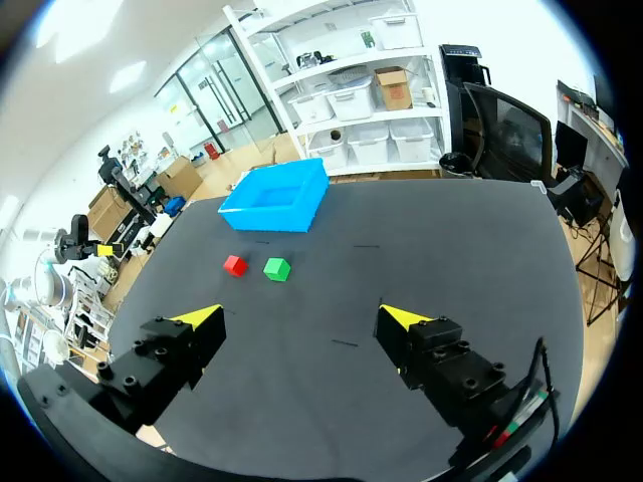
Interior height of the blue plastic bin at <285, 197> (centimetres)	7
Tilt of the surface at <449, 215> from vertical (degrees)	90
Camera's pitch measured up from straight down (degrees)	44
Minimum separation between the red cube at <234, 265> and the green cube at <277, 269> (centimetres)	7
